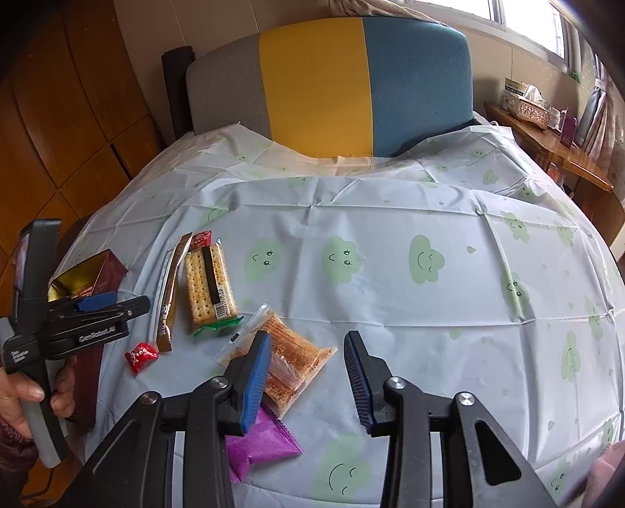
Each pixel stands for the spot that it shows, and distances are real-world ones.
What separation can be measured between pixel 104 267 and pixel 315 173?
60.3cm

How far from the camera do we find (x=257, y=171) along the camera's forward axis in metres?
0.559

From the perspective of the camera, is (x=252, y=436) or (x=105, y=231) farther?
(x=105, y=231)

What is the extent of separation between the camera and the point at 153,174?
0.592 m

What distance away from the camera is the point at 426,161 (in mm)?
590

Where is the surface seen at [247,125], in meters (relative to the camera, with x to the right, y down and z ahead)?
(-0.227, -0.566, 0.777)

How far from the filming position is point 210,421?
5.7cm

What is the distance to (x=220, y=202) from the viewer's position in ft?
1.202

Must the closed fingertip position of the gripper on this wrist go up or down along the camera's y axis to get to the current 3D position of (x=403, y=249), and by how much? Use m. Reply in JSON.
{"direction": "up", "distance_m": 0.063}

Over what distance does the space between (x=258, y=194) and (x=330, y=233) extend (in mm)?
150

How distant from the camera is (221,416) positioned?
0.064 m

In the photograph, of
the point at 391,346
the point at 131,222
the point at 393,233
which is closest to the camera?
the point at 391,346

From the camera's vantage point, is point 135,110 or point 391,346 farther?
point 135,110

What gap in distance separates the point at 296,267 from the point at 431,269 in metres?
0.152

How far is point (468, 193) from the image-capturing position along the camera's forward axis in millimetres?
301

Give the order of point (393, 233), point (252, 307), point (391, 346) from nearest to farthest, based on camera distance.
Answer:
1. point (391, 346)
2. point (252, 307)
3. point (393, 233)

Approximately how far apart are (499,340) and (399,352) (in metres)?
0.111

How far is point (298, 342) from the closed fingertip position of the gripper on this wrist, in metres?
0.069

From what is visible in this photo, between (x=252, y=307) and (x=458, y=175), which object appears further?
(x=458, y=175)

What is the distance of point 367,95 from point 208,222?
2.214 ft

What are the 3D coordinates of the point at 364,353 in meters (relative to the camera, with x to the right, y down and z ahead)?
(0.025, 0.035, 0.098)

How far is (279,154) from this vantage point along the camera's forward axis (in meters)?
0.721

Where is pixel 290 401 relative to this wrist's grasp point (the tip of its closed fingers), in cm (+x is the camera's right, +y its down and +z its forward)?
(-1.4, 6.4, 4.0)

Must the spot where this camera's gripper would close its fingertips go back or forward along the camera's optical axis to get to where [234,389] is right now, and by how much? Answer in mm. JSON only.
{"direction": "back", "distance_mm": 53}

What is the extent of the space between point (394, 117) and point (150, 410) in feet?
2.892

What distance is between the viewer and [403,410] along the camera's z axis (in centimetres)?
6.1

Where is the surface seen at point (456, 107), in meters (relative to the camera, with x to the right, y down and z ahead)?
(0.497, -0.553, 0.541)
